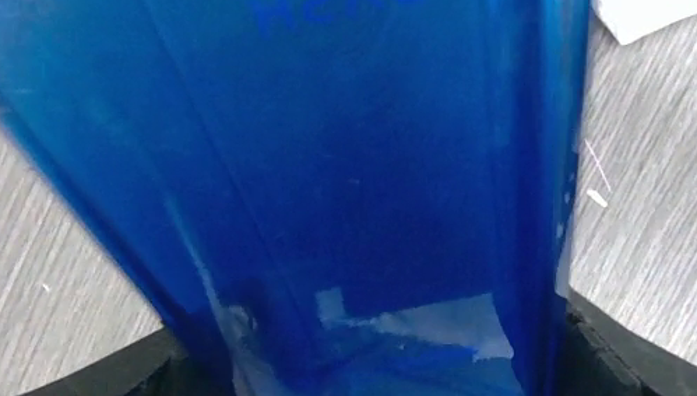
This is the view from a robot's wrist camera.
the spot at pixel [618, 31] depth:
209 mm
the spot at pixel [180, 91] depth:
63 mm
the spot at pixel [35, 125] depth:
65 mm
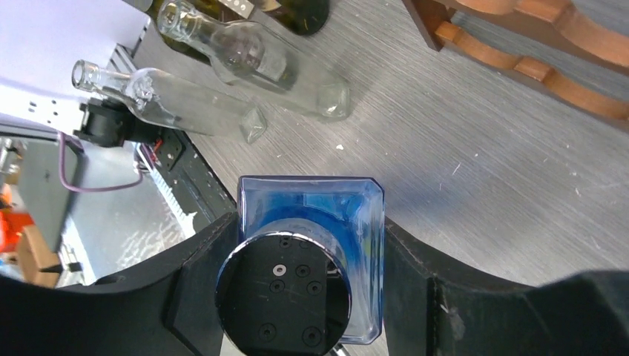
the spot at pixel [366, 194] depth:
126 mm
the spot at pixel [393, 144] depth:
405 mm
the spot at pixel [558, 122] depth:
315 mm
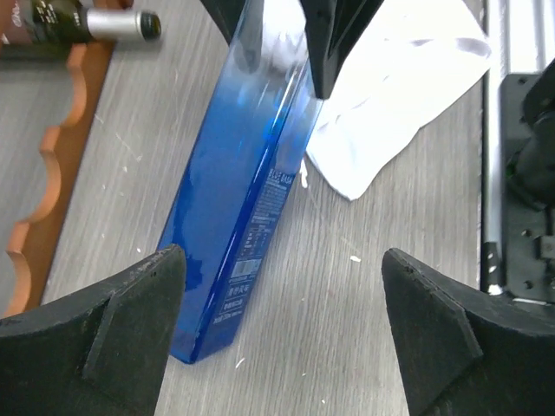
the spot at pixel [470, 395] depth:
76 mm
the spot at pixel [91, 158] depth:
389 mm
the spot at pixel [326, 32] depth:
210 mm
